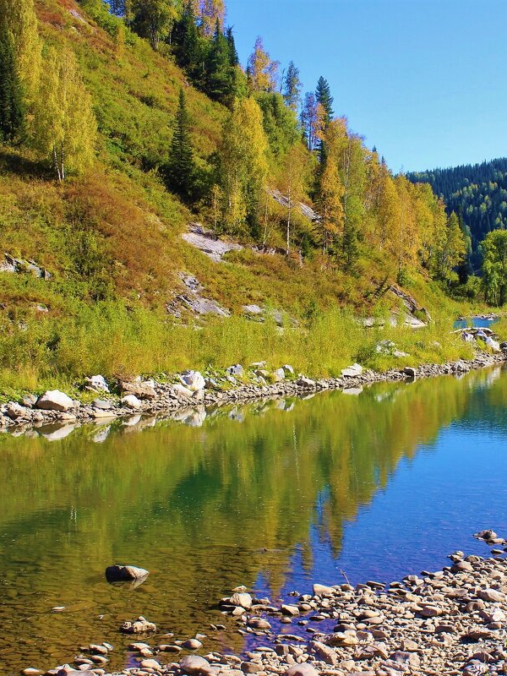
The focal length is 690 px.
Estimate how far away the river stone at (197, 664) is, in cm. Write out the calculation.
Edges: (179, 665), (210, 665)
Real span ≈ 36.6 cm
Apparent span = 210 - 179 = 31 px
Distance from the camera = focal length * real span / apparent span = 690 * 36.6 / 31 = 814.6 cm
